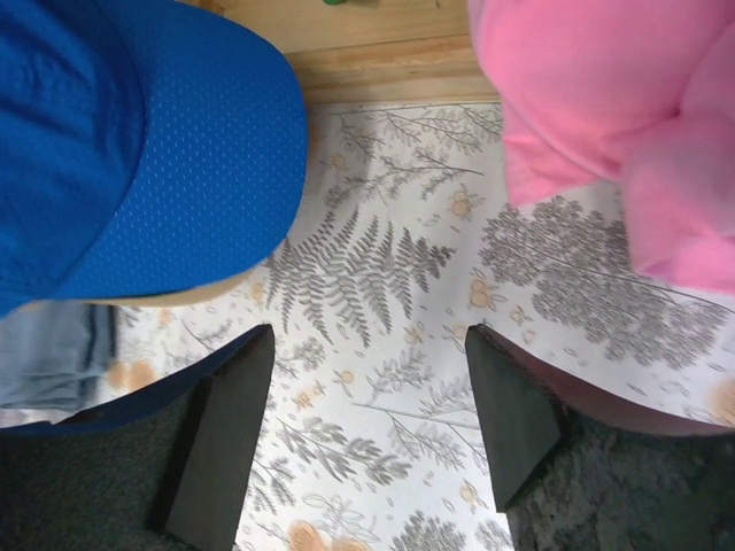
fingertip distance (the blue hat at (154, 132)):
14.4 cm
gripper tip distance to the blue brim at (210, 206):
12.7 cm
